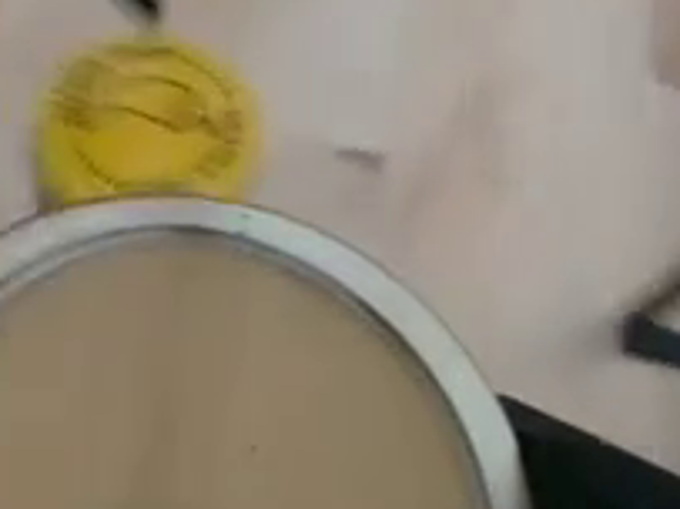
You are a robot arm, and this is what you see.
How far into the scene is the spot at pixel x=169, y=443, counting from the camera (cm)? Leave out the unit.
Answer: 9.2
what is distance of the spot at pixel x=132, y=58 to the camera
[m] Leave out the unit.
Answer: 0.232
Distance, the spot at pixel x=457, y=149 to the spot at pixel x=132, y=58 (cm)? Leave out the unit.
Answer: 16.6
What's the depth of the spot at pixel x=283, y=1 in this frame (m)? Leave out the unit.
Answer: 0.385
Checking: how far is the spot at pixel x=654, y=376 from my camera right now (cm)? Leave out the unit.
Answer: 36.0
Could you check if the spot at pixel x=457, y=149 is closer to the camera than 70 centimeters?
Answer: yep
